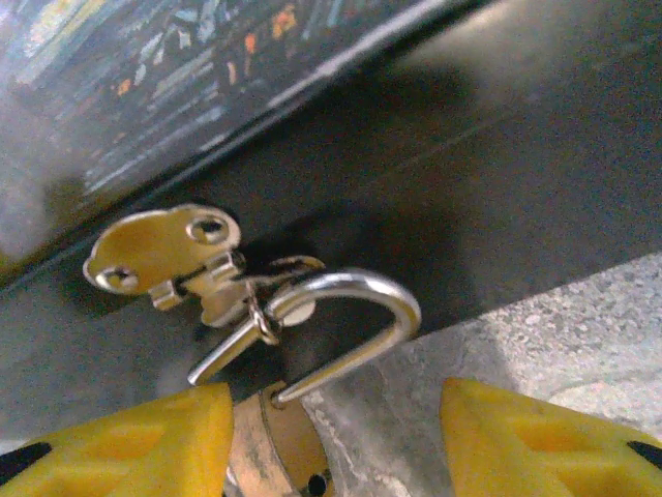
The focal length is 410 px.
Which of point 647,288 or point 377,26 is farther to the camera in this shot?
point 647,288

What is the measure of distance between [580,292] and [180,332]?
9.1 centimetres

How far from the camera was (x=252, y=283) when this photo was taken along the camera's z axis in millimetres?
65

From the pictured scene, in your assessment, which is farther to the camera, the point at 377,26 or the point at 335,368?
the point at 335,368

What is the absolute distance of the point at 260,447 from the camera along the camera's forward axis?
115mm

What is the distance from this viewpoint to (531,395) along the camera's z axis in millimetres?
93

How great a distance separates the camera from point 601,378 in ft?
0.29

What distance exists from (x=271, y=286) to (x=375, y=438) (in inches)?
2.45

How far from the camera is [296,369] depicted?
9.7cm

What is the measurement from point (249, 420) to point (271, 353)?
44 mm

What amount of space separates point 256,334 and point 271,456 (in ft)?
0.19

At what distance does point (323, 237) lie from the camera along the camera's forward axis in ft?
0.20

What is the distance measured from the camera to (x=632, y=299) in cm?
9.0

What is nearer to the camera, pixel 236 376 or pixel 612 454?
pixel 612 454

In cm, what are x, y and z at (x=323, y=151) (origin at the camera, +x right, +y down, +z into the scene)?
(-0.1, -1.1, 4.8)

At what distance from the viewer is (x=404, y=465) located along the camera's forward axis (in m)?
0.10

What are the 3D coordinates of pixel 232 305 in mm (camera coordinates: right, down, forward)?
(-17, 10, 69)

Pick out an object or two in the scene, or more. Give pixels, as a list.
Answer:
- brass hasp [166, 254]
